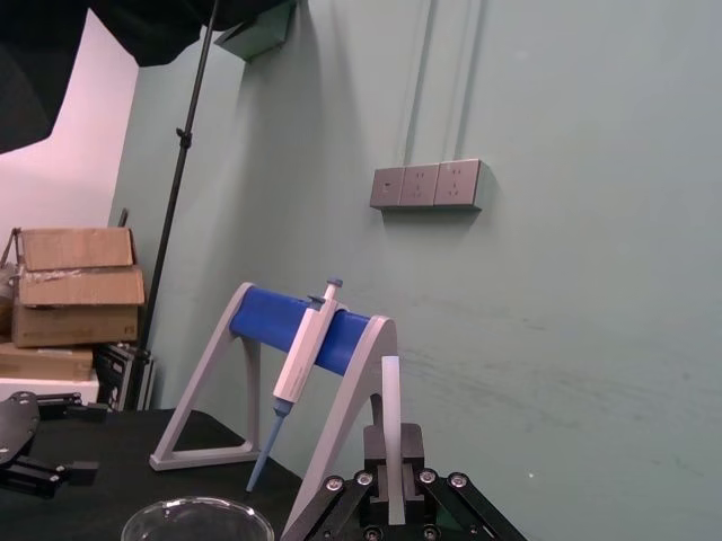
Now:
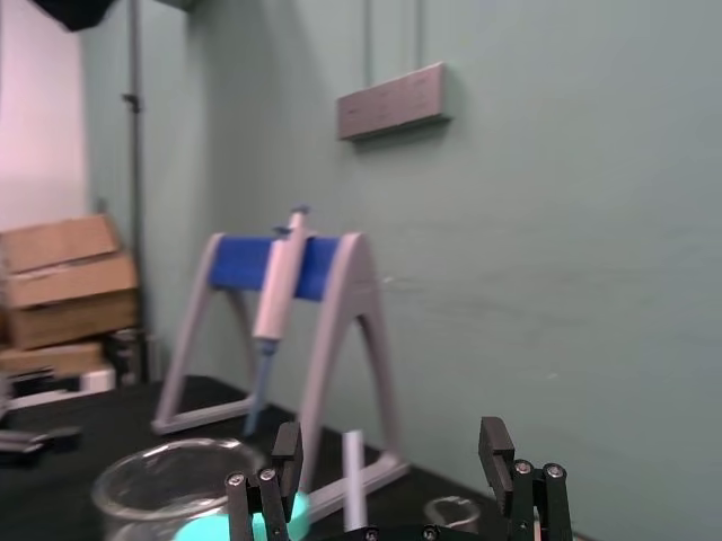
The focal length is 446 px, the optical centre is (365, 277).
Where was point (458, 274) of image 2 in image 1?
[464, 357]
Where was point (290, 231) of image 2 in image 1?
[322, 302]
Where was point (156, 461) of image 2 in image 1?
[174, 512]
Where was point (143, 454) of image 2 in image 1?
[165, 504]
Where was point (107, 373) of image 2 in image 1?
[95, 385]
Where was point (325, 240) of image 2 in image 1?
[353, 316]
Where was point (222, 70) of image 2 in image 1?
[270, 120]
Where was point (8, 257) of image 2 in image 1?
[26, 254]
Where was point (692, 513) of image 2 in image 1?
out of view
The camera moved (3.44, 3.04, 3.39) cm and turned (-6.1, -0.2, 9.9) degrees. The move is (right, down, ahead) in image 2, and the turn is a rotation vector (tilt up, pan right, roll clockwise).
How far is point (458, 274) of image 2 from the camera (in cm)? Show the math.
In image 1: (464, 357)
Lens distortion: small
With the camera's turn undone = (464, 357) rotated by (6.1, 0.2, -9.9) degrees = (473, 291)
Parallax in y = 291 - 274 = 17 px
Pixels from centre = 291 - 277 = 14 px
Depth = (focal length · move down - pixels from centre · move ahead) / parallax = (446 · 3.04 - 14 · 3.39) / 17 = (1355.84 - 47.46) / 17 = 1308.38 / 17 = 77.0 cm
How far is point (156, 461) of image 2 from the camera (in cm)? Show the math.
In image 1: (174, 512)
Lens distortion: small
With the camera's turn undone = (174, 512) rotated by (6.1, 0.2, -9.9) degrees = (223, 481)
Parallax in x = 223 - 156 = 67 px
Pixels from centre = 223 - 365 = -142 px
Depth = (focal length · move right - pixels from centre · move ahead) / parallax = (446 · 3.44 - (-142) · 3.39) / 67 = (1534.24 - (-481.38)) / 67 = 2015.62 / 67 = 30.1 cm
